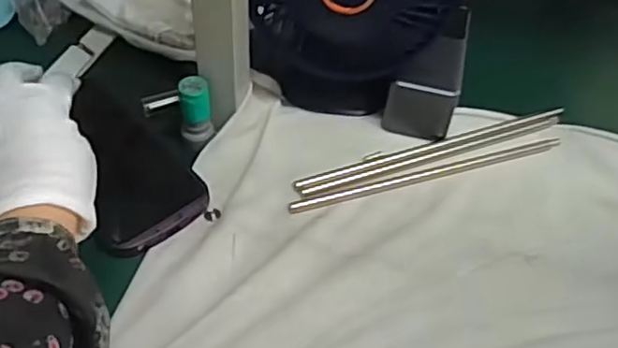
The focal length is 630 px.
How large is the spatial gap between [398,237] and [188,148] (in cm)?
17.0

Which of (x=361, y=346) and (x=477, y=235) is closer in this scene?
(x=361, y=346)

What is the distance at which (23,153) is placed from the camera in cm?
33.6

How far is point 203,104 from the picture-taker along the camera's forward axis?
44.9 cm

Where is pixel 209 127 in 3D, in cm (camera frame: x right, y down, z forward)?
(-7.5, -3.5, 47.2)

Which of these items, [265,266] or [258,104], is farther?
[258,104]

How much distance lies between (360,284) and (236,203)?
105 millimetres

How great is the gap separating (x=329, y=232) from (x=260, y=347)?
97 mm

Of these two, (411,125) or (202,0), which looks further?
(411,125)

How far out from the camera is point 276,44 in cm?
48.3

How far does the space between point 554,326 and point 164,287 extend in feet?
0.812

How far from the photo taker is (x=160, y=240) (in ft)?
1.364

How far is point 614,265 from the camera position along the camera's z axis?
433 millimetres

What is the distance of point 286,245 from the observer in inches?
16.66

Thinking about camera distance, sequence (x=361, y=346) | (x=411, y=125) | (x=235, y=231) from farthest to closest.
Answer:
(x=411, y=125)
(x=235, y=231)
(x=361, y=346)

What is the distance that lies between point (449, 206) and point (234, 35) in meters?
0.194

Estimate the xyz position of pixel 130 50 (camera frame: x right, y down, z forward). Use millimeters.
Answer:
(-158, -110, 557)

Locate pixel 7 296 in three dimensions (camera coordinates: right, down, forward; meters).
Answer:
(-0.131, 0.053, 0.274)

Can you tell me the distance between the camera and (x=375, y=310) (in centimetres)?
39.4

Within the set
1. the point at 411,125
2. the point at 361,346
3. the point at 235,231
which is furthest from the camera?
the point at 411,125

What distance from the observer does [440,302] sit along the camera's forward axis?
401 mm

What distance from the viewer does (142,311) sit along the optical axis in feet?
1.246

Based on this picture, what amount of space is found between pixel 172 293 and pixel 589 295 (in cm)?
27.1
